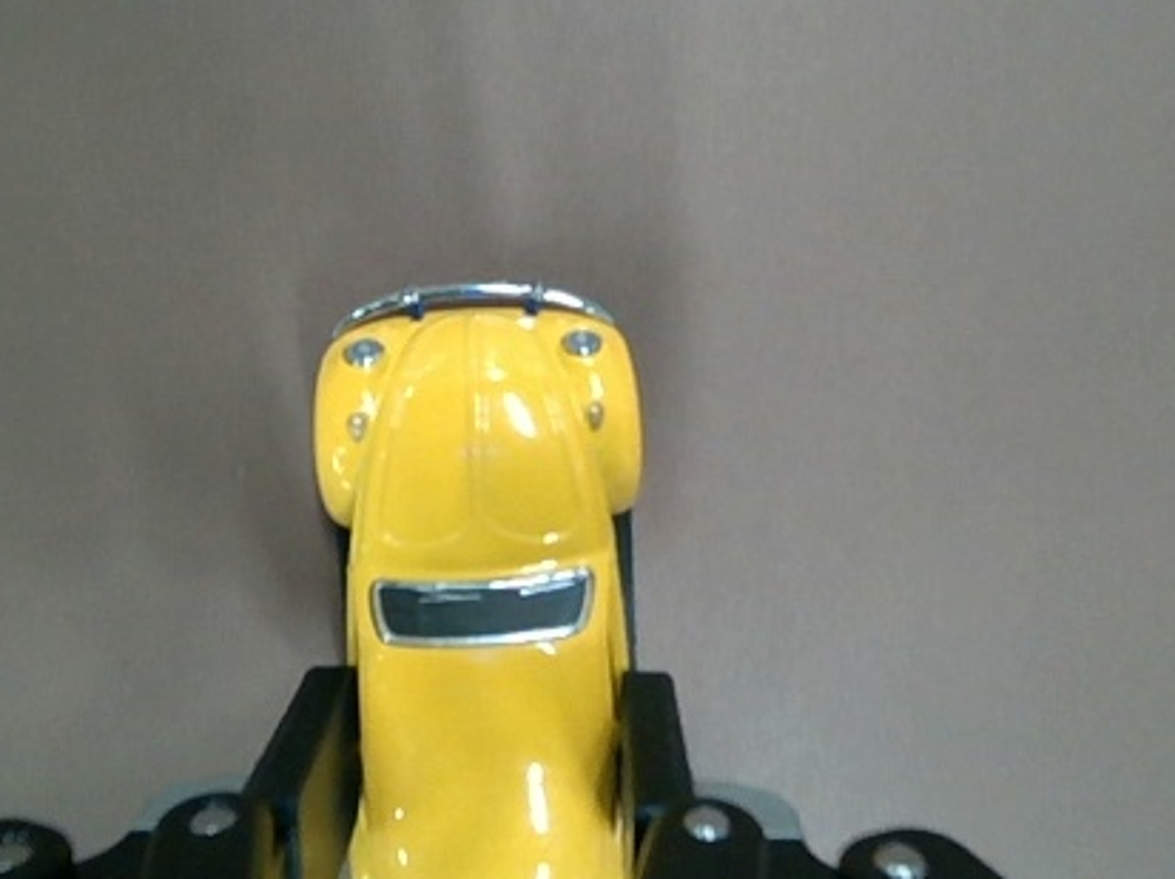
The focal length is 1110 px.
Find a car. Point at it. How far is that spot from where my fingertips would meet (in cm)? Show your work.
Where the fingertips would meet: at (495, 735), depth ~ 16.4 cm
Car: at (479, 618), depth ~ 13.9 cm
Forward = object depth - fingertip depth = 13.9 - 16.4 = -2.5 cm
Right of the fingertips ~ 0.0 cm
Down from the fingertips ~ -2.4 cm
Total distance = sqrt(forward**2 + right**2 + down**2) = sqrt((-2.5)**2 + 0.0**2 + (-2.4)**2) = 3.5 cm
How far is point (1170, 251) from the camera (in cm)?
17.9
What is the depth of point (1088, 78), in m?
0.174
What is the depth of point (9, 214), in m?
0.162
